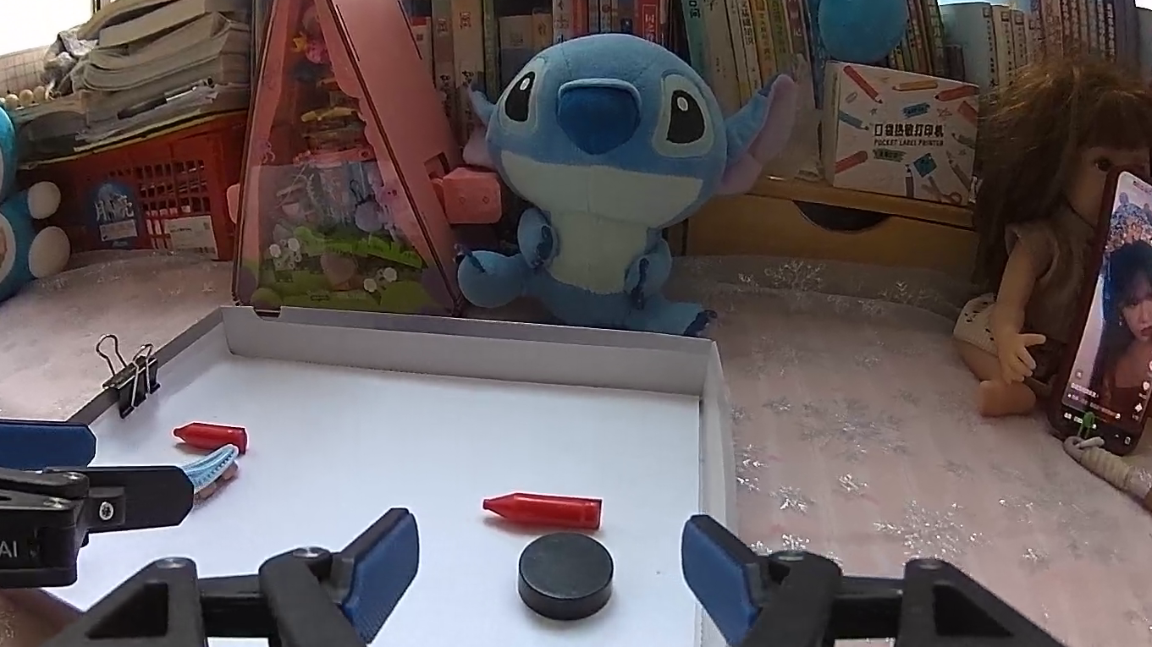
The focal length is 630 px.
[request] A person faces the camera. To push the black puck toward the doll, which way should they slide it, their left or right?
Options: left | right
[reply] left
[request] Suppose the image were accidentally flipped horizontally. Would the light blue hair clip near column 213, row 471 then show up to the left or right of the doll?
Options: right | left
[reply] right
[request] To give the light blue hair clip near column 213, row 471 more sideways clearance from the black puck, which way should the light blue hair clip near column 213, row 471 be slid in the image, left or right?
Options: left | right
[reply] left
